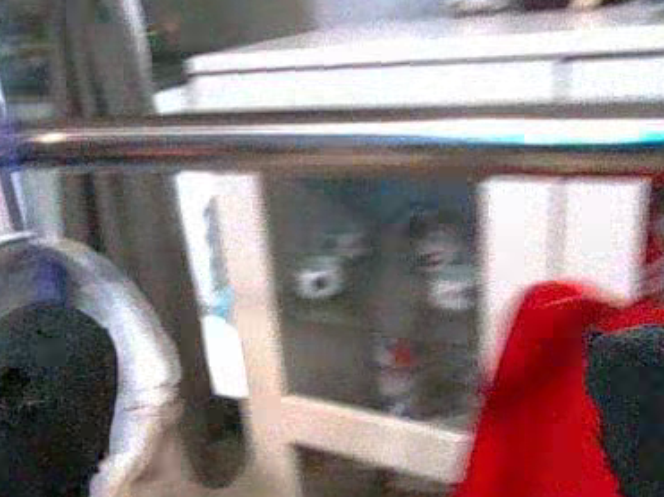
point <659, 70> or point <387, 419> in front ... Point <659, 70>
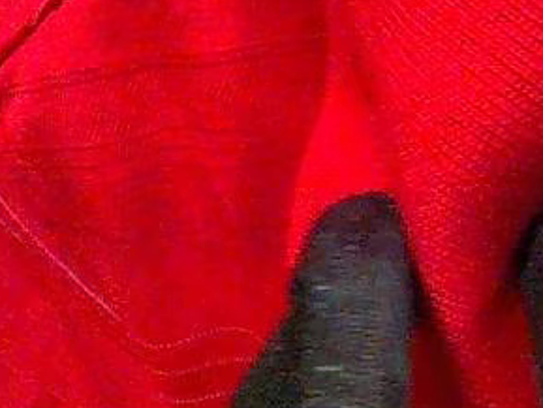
point <237, 405> or point <138, 108> in front ... Point <237, 405>
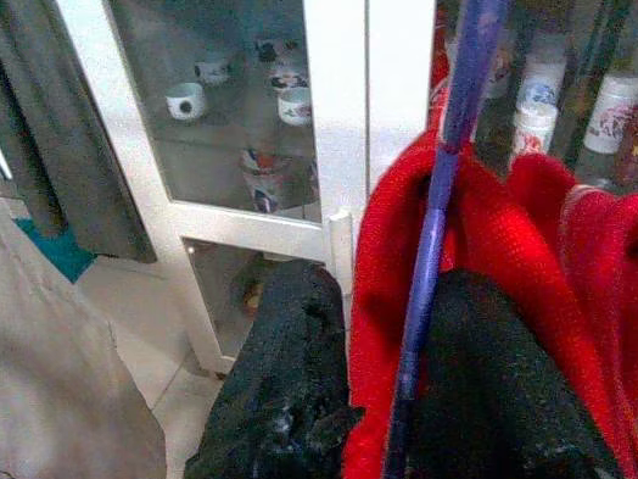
point <180, 188> or point <557, 234> in front ... Point <557, 234>
